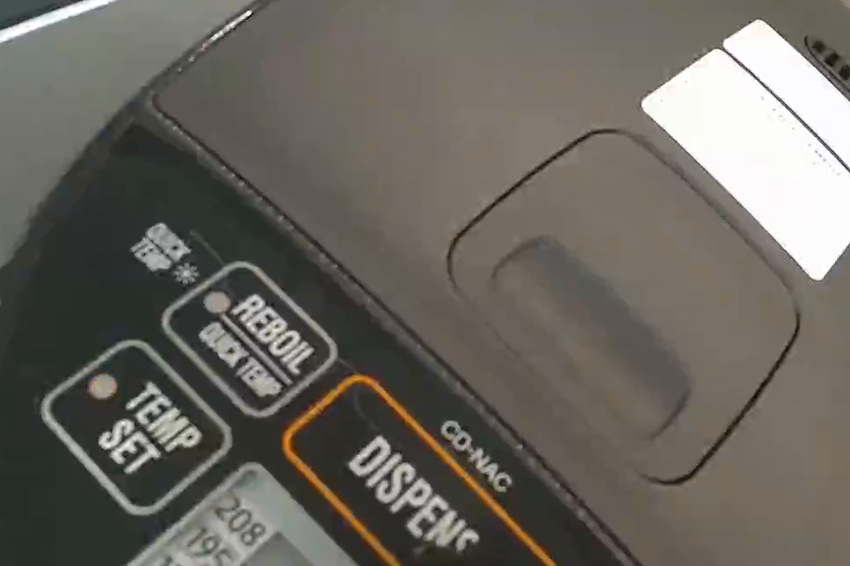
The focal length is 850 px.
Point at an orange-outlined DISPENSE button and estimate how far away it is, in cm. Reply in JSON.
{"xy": [376, 466], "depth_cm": 12.5}
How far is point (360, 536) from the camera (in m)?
0.121
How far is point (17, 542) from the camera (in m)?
0.108
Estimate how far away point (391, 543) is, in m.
0.122
